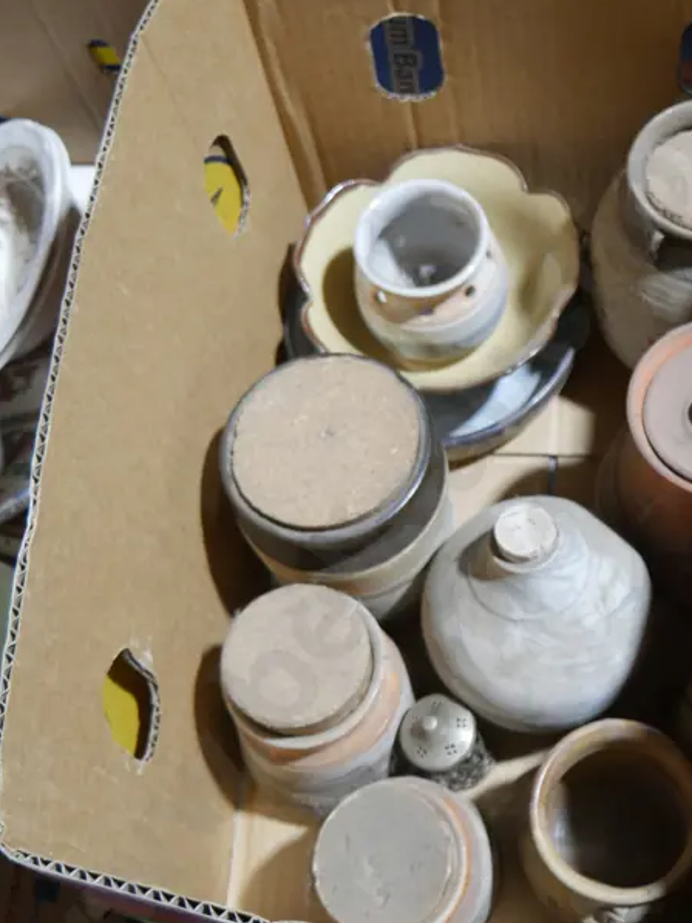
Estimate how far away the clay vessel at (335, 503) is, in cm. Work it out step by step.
Edges: (373, 361), (374, 617)
Real span ≈ 15.3 cm
Span in pixels = √((374 − 373)² + (617 − 361)²) = 256 px
Focal length ≈ 1280 px
Distance = focal length × real span ÷ span in pixels = 1280 × 15.3 ÷ 256 = 76.5 cm
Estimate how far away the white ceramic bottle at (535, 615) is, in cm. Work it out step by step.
Edges: (535, 496), (535, 734)
Real span ≈ 13.3 cm
Span in pixels = 734 − 496 = 238 px
Distance = focal length × real span ÷ span in pixels = 1280 × 13.3 ÷ 238 = 71.5 cm
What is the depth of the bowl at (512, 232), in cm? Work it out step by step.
Edges: (293, 270), (580, 270)
Real span ≈ 18.9 cm
Span in pixels = 580 − 293 = 287 px
Distance = focal length × real span ÷ span in pixels = 1280 × 18.9 ÷ 287 = 84.3 cm
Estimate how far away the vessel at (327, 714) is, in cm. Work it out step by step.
Edges: (316, 586), (316, 816)
Real span ≈ 12.9 cm
Span in pixels = 816 − 586 = 230 px
Distance = focal length × real span ÷ span in pixels = 1280 × 12.9 ÷ 230 = 71.8 cm
